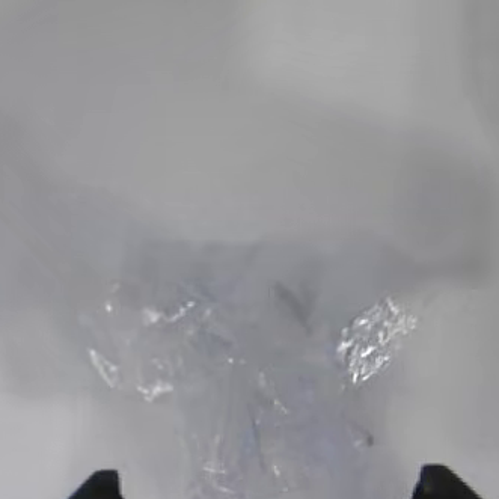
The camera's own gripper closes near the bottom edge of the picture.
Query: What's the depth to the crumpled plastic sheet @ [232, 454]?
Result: 19.2 centimetres.
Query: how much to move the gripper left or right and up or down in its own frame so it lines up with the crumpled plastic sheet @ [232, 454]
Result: Left 0.8 centimetres / down 3.5 centimetres.
